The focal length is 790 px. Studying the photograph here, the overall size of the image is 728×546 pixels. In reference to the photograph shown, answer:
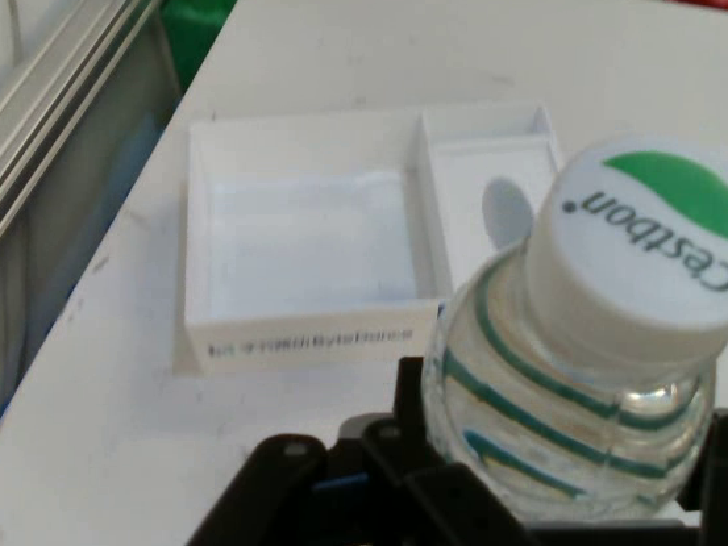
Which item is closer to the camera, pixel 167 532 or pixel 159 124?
pixel 167 532

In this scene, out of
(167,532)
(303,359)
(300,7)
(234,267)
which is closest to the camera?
(167,532)

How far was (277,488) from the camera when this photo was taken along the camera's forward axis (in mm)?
122

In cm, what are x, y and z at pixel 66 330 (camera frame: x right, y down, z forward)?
(-23.6, 4.6, 64.4)

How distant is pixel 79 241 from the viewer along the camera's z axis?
1.107 meters

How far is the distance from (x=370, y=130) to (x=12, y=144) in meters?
0.366

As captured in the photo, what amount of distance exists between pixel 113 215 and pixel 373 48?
1.756 ft

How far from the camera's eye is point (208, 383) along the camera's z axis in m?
0.616

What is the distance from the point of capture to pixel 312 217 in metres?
0.704

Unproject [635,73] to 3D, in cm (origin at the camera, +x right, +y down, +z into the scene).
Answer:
(27.5, -20.4, 80.3)

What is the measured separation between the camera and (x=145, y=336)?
64.1cm

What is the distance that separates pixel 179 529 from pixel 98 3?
2.030ft

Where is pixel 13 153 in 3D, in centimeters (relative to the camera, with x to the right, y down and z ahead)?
(-33.9, -11.7, 78.6)

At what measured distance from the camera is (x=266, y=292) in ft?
2.169

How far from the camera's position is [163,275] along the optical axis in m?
0.673

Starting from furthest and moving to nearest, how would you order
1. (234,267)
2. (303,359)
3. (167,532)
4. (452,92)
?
1. (452,92)
2. (234,267)
3. (303,359)
4. (167,532)

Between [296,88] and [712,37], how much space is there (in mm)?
440

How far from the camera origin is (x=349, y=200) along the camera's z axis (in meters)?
0.714

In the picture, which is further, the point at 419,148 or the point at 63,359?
the point at 419,148

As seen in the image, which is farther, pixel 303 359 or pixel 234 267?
pixel 234 267

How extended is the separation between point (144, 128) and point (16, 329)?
36.4 centimetres

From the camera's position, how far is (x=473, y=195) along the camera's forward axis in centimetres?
62.3

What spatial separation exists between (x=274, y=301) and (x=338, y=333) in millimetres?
95
